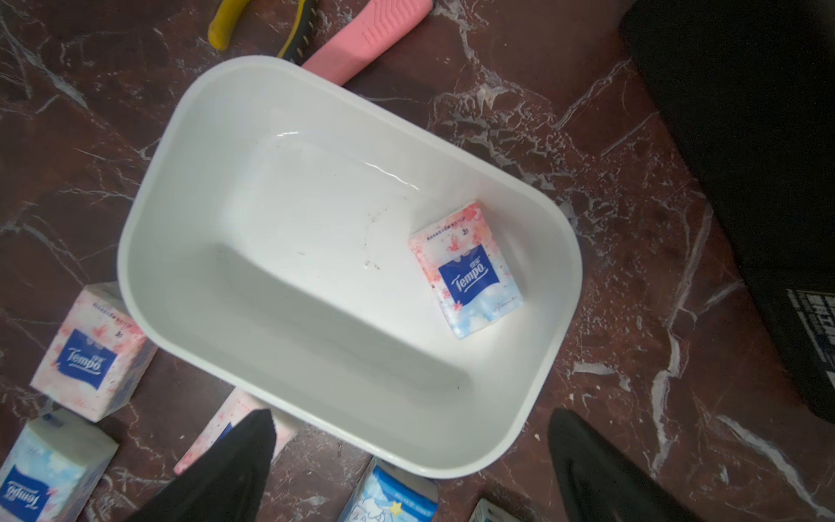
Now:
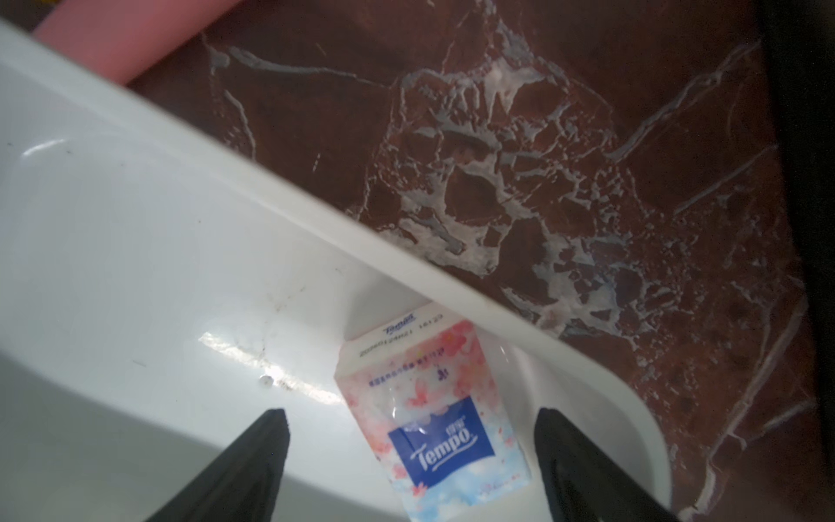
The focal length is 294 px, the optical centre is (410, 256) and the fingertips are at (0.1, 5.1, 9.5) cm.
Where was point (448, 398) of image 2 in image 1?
[469, 245]
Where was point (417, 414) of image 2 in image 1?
[453, 255]
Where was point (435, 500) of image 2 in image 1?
[467, 314]
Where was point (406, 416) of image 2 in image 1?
[447, 257]
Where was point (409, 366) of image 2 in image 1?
[447, 227]
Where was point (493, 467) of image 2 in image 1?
[500, 290]
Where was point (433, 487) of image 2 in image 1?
[466, 305]
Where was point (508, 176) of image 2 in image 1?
[495, 142]
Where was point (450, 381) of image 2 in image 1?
[470, 235]
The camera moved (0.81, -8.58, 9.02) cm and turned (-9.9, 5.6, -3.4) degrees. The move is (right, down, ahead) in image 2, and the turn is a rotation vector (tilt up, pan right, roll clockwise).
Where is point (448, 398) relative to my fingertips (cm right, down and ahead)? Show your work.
In image 1: (469, 245)
Lens distortion: small
Corrected for the turn = (469, 245) rotated by (9.9, -5.6, 3.4) degrees = (443, 197)
Parallax in y = 197 - 398 = -201 px
Pixels from centre = 197 - 256 = -59 px
Depth = (focal length * move down - pixels from centre * move ahead) / parallax = (294 * (-8.58) - (-59) * 9.02) / (-201) = (-2522.52 - (-532.18)) / (-201) = -1990.34 / (-201) = 9.9 cm
Right of the camera ≈ 1.3 cm
Down from the camera ≈ 4.5 cm
From the fingertips = (right, down, depth) - fingertips = (1.3, 4.5, 9.9) - (0.1, 5.1, 9.5) = (1.2, -0.6, 0.4) cm
Between the fingers? maybe
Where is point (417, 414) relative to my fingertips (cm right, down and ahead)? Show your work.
In image 1: (453, 255)
Lens distortion: small
Corrected for the turn = (453, 255) rotated by (9.9, -5.6, 3.4) degrees = (426, 206)
Parallax in y = 206 - 414 = -208 px
Pixels from centre = 206 - 256 = -50 px
Depth = (focal length * move down - pixels from centre * move ahead) / parallax = (294 * (-8.58) - (-50) * 9.02) / (-208) = (-2522.52 - (-451)) / (-208) = -2071.52 / (-208) = 10.0 cm
Right of the camera ≈ 0.3 cm
Down from the camera ≈ 5.0 cm
From the fingertips = (right, down, depth) - fingertips = (0.3, 5.0, 10.0) - (0.1, 5.1, 9.5) = (0.2, -0.1, 0.5) cm
Between the fingers? yes
